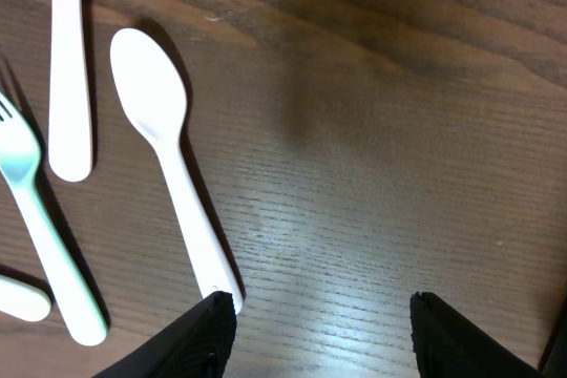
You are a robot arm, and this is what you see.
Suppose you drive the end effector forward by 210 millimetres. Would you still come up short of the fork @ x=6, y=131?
No.
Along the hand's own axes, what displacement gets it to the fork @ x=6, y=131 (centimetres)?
left by 16.3; up by 2.2; forward by 10.1
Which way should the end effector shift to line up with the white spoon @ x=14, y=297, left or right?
left
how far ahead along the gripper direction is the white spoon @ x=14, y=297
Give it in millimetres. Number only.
80
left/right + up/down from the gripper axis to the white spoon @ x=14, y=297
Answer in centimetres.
left by 18.0; down by 7.3
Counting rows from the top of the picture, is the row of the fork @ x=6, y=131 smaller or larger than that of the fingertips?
Smaller.
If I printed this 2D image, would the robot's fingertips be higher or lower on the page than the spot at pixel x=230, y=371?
Higher.
